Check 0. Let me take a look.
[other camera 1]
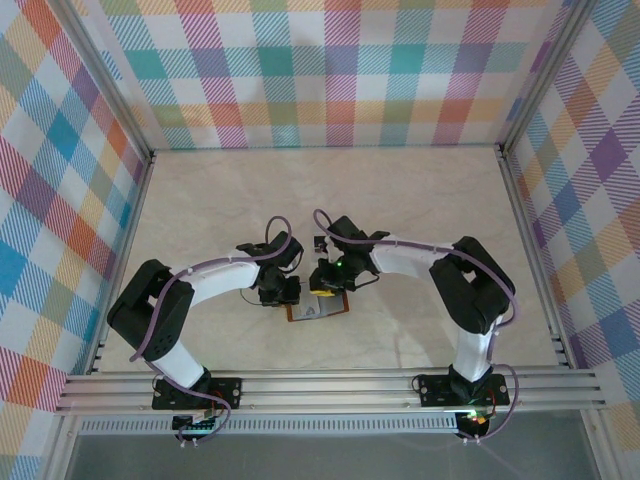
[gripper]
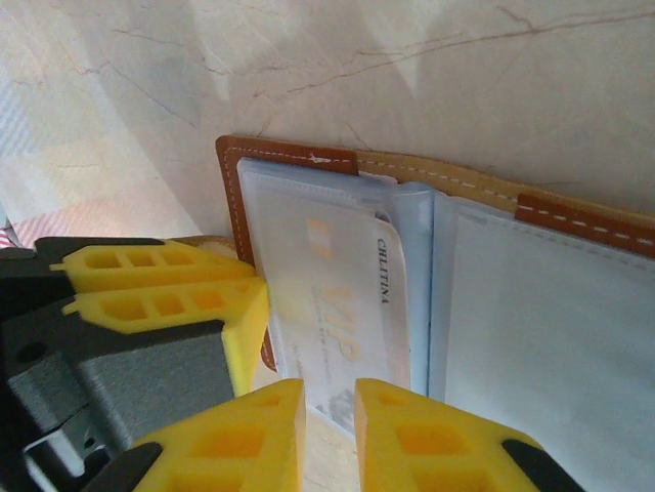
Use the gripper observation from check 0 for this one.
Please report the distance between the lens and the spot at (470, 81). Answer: approx. 8.0 cm
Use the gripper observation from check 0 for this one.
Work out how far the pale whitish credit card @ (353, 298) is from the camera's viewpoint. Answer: approx. 11.1 cm
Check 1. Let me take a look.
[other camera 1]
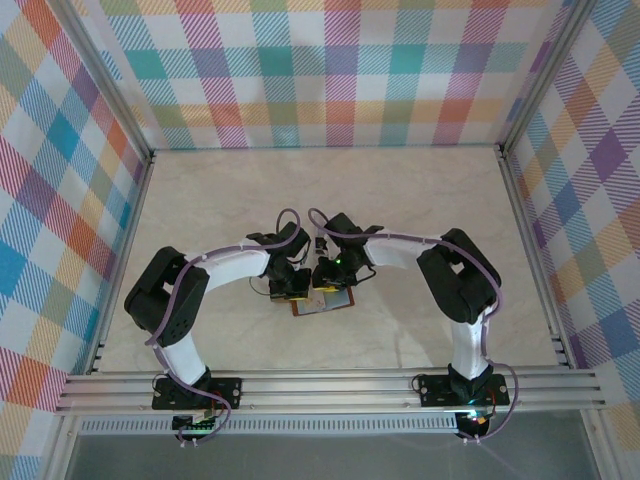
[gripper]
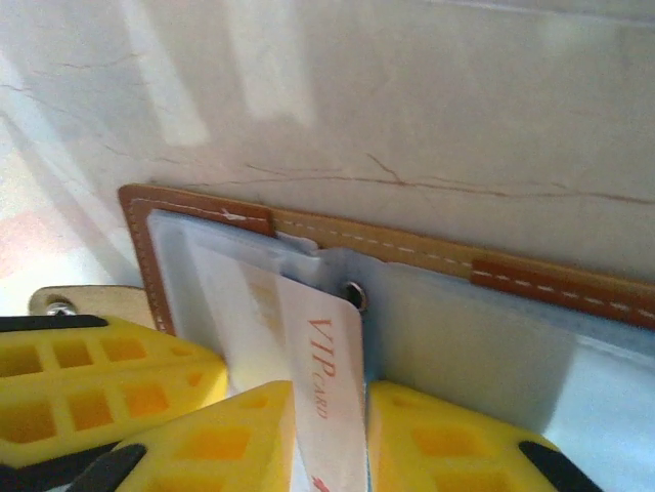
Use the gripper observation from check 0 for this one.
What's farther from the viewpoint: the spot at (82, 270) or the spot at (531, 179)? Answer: the spot at (82, 270)
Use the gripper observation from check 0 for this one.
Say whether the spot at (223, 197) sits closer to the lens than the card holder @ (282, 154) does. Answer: nope
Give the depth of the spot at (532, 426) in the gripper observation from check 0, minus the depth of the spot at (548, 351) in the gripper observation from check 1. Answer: 3.1 cm
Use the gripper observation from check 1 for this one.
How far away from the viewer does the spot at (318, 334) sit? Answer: approx. 8.5 cm
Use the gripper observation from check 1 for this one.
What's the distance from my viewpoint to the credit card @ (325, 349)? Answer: approx. 8.5 cm
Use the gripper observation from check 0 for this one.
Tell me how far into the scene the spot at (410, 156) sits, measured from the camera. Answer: approx. 9.5 cm
